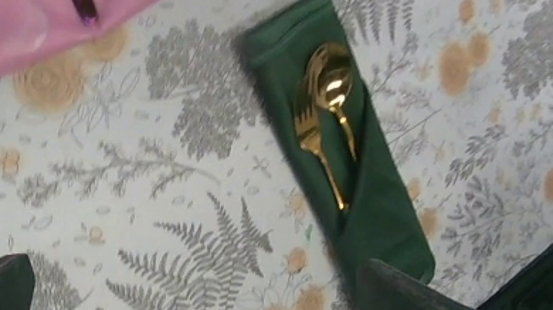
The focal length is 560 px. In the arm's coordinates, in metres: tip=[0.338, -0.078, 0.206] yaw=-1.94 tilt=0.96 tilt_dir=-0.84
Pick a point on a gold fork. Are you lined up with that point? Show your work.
Gold fork: pixel (304, 116)
Going straight down, the gripper lands at: (15, 219)
Error right in the image: about 0.193 m
Error up in the image: about 0.064 m
Image right, in the arm's axes = (cos(yaw), sin(yaw)) = (cos(-1.94), sin(-1.94)) = (-0.361, -0.933)
Image up, in the arm's axes = (-sin(yaw), cos(yaw)) = (0.933, -0.361)
Move = error right * image right + error up * image up = 0.193 * (-0.361, -0.933) + 0.064 * (0.933, -0.361) = (-0.010, -0.203) m
Target = tip + move = (0.338, -0.078) + (-0.010, -0.203) = (0.328, -0.281) m
Distance to move = sqrt((-0.010)^2 + (-0.203)^2) = 0.203 m
Lined up (within 0.02 m)? 0.203 >= 0.02, so no
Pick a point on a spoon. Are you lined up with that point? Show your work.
Spoon: pixel (329, 70)
Going straight down, the gripper lands at: (15, 219)
Error right in the image: about 0.210 m
Error up in the image: about 0.097 m
Image right, in the arm's axes = (cos(yaw), sin(yaw)) = (cos(-1.94), sin(-1.94)) = (-0.361, -0.933)
Image up, in the arm's axes = (-sin(yaw), cos(yaw)) = (0.933, -0.361)
Move = error right * image right + error up * image up = 0.210 * (-0.361, -0.933) + 0.097 * (0.933, -0.361) = (0.015, -0.231) m
Target = tip + move = (0.338, -0.078) + (0.015, -0.231) = (0.353, -0.309) m
Distance to move = sqrt(0.015^2 + (-0.231)^2) = 0.231 m
Lined up (within 0.02 m)? 0.231 >= 0.02, so no
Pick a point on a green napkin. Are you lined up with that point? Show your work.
Green napkin: pixel (380, 225)
Going straight down, the gripper lands at: (15, 219)
Error right in the image: about 0.262 m
Error up in the image: about -0.014 m
Image right, in the arm's axes = (cos(yaw), sin(yaw)) = (cos(-1.94), sin(-1.94)) = (-0.361, -0.933)
Image up, in the arm's axes = (-sin(yaw), cos(yaw)) = (0.933, -0.361)
Move = error right * image right + error up * image up = 0.262 * (-0.361, -0.933) + (-0.014) * (0.933, -0.361) = (-0.108, -0.239) m
Target = tip + move = (0.338, -0.078) + (-0.108, -0.239) = (0.230, -0.317) m
Distance to move = sqrt((-0.108)^2 + (-0.239)^2) = 0.262 m
Lined up (within 0.02 m)? 0.262 >= 0.02, so no
